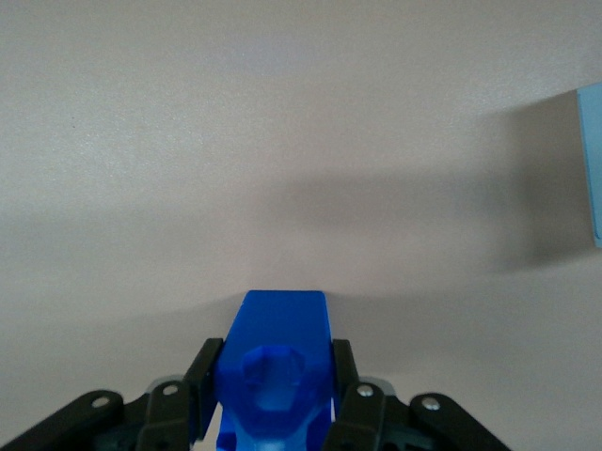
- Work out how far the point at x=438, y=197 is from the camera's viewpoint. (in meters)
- about 0.201 meters
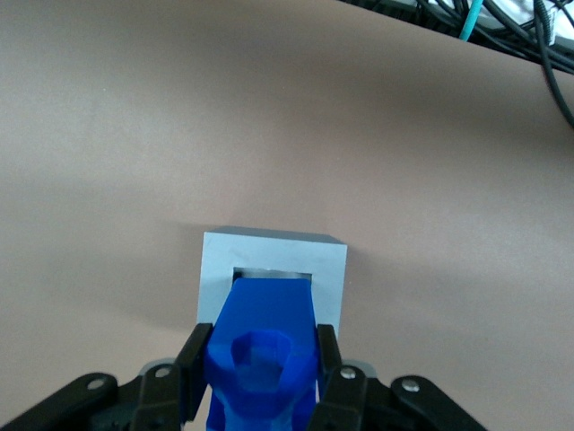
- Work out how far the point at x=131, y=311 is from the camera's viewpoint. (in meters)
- about 0.288 meters
